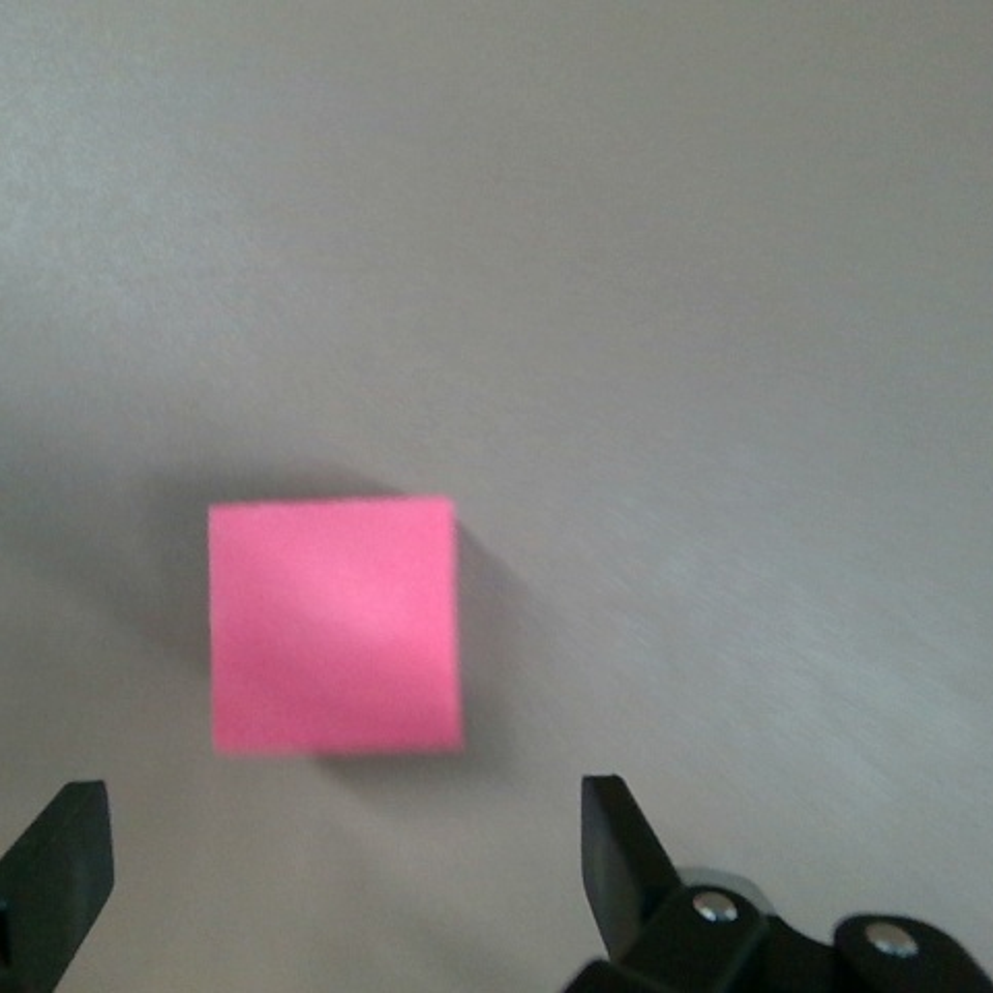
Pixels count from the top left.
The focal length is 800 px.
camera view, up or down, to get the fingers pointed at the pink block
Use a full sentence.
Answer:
To line up on the pink block, the camera view shows the gripper should go up.
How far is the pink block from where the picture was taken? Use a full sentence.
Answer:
The photo places the pink block at a depth of 196 millimeters.
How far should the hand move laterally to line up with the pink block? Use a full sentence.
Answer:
With respect to the gripper tips, the lateral displacement of the pink block is 5 millimeters to the left.
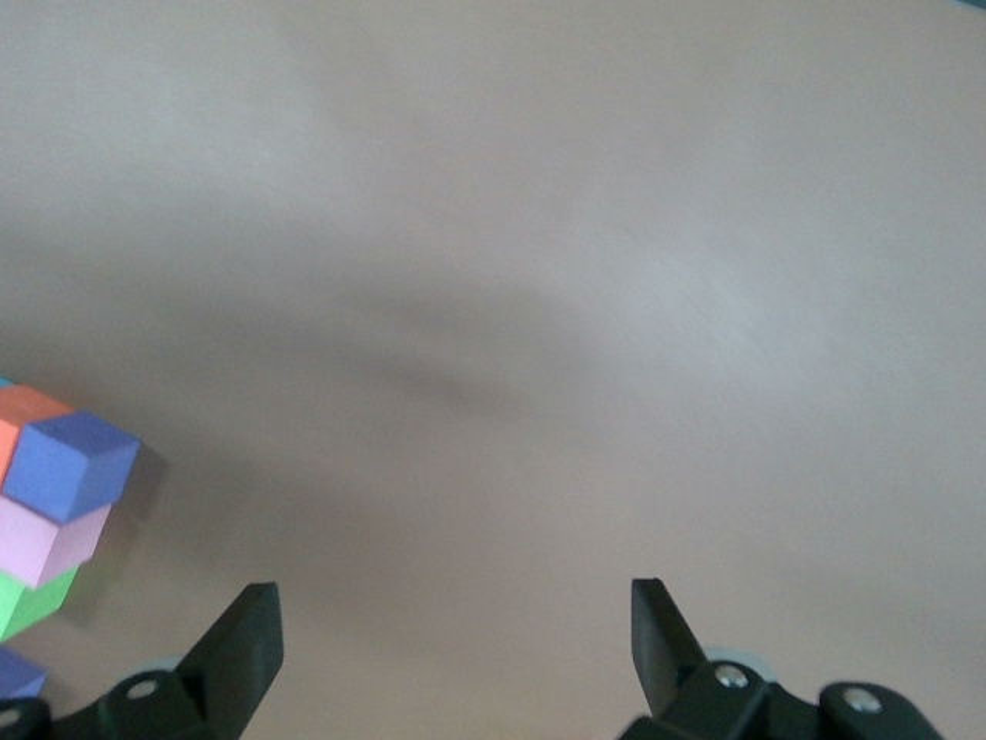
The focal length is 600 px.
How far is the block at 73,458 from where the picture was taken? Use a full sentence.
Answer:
The photo places the block at 73,458 at a depth of 458 millimeters.
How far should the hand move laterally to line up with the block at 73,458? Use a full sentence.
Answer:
With respect to the gripper tips, the lateral displacement of the block at 73,458 is 315 millimeters to the left.
